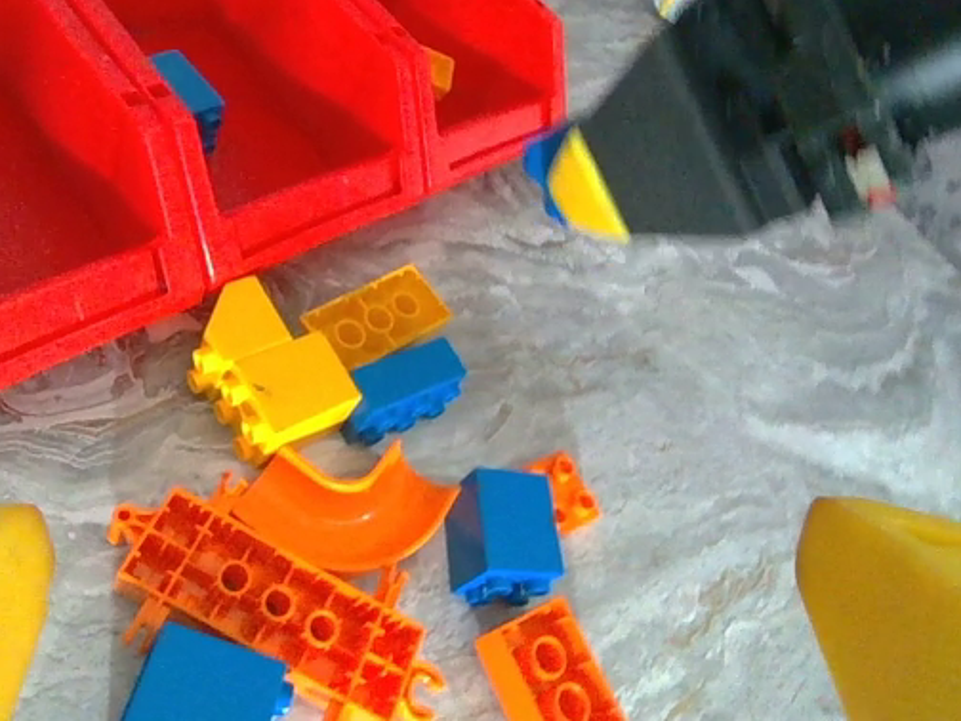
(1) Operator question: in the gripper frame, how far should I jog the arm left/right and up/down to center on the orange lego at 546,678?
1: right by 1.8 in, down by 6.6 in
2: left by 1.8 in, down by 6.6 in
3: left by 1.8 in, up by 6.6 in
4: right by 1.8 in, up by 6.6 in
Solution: 1
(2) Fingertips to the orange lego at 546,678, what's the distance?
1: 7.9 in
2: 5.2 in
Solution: 1
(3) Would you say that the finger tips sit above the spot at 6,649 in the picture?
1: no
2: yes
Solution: 2
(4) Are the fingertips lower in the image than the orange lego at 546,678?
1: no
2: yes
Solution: 1
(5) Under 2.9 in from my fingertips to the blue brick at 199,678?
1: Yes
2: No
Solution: 2
